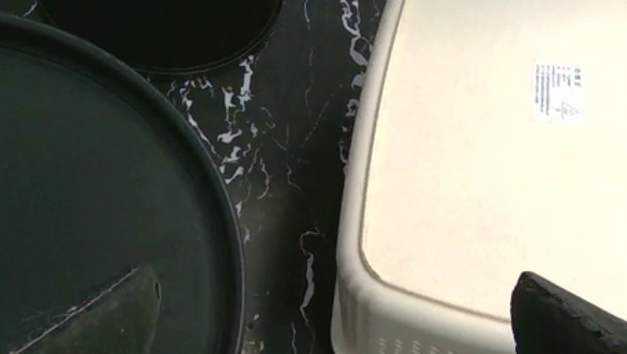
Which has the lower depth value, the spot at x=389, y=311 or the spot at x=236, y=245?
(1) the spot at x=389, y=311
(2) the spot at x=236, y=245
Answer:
(2)
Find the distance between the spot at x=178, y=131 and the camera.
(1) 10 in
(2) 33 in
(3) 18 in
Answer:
(1)
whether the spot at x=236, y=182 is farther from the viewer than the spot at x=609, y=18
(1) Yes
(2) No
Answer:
(1)
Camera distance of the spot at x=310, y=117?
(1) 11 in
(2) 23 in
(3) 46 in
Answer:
(2)
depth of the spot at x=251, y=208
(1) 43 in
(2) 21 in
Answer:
(2)
